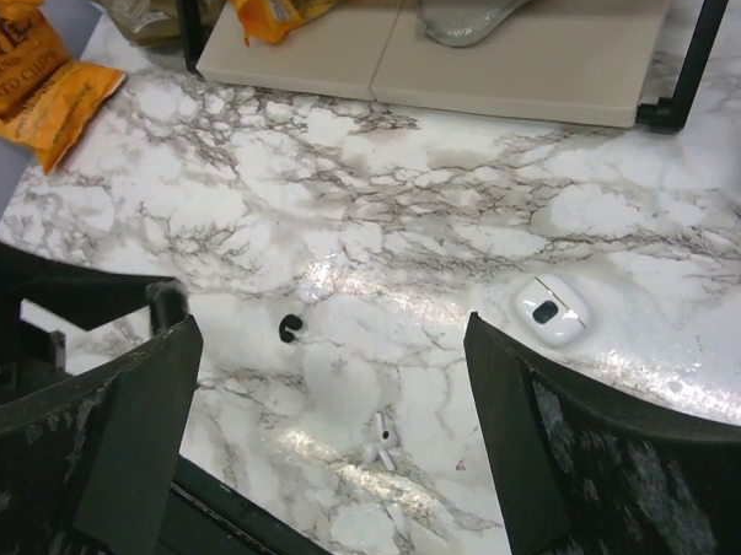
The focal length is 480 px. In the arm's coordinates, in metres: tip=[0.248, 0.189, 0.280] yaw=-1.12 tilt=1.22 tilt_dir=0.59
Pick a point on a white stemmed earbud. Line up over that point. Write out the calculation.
White stemmed earbud: at (382, 440)
Spot straight below the gripper: (467, 388)
Error right in the picture ≈ -0.068 m
Error up in the picture ≈ -0.038 m
Picture right, in the arm's axes = (cos(yaw), sin(yaw)) = (cos(-1.12), sin(-1.12)) = (0.436, -0.900)
Picture up, in the arm's axes = (-sin(yaw), cos(yaw)) = (0.900, 0.436)
Move = error right × picture right + error up × picture up = -0.068 × (0.436, -0.900) + (-0.038) × (0.900, 0.436) = (-0.064, 0.045) m
New position = tip + move = (0.248, 0.189) + (-0.064, 0.045) = (0.184, 0.234) m
Length of the move = √((-0.064)² + 0.045²) = 0.078 m
Lined up to begin with (within 0.02 m)? 0.078 ≥ 0.02, so no
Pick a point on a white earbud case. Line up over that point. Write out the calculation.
White earbud case: at (551, 308)
Spot straight below the gripper: (467, 388)
Error right in the picture ≈ 0.070 m
Error up in the picture ≈ 0.053 m
Picture right, in the arm's axes = (cos(yaw), sin(yaw)) = (cos(-1.12), sin(-1.12)) = (0.436, -0.900)
Picture up, in the arm's axes = (-sin(yaw), cos(yaw)) = (0.900, 0.436)
Move = error right × picture right + error up × picture up = 0.070 × (0.436, -0.900) + 0.053 × (0.900, 0.436) = (0.078, -0.040) m
New position = tip + move = (0.248, 0.189) + (0.078, -0.040) = (0.326, 0.149) m
Length of the move = √(0.078² + (-0.040)²) = 0.088 m
Lined up to begin with (within 0.02 m)? 0.088 ≥ 0.02, so no
